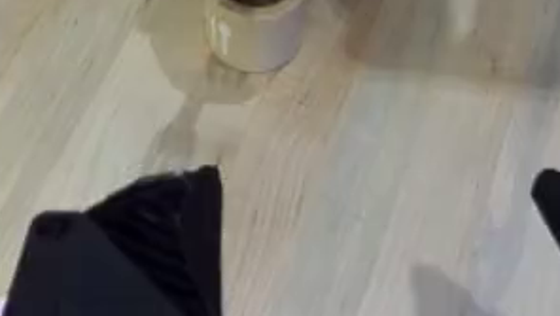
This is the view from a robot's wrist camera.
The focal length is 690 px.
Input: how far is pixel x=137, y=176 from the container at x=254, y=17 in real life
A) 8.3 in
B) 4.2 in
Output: B)
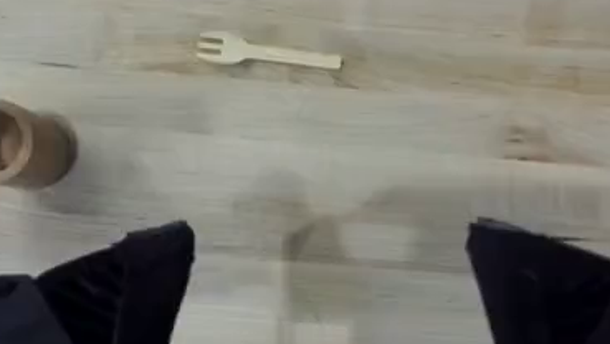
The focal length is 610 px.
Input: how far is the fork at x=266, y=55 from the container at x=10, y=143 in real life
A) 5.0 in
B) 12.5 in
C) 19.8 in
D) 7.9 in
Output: D)
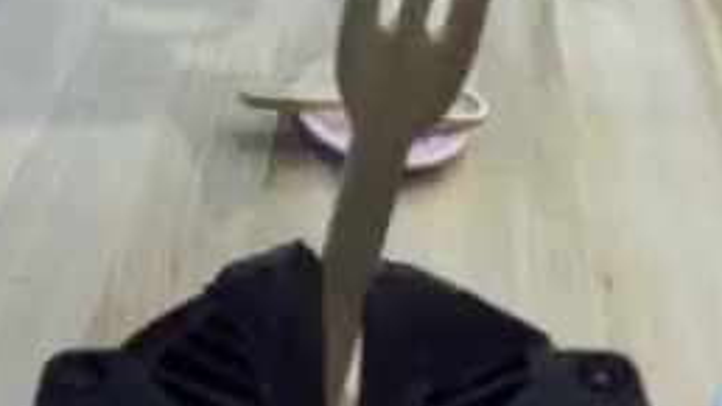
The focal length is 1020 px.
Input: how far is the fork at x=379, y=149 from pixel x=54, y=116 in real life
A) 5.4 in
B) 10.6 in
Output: B)
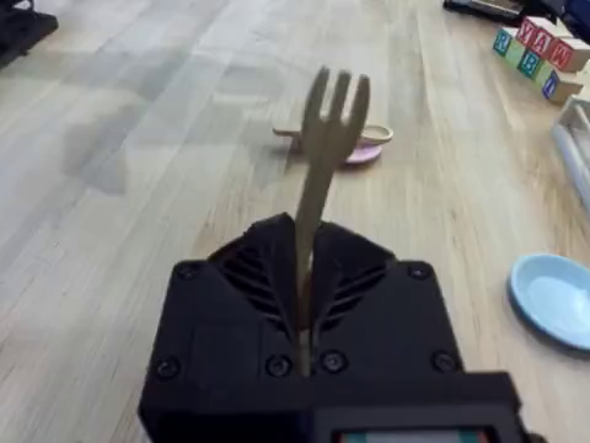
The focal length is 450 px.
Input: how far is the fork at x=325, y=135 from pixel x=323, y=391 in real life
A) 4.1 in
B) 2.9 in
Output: A)
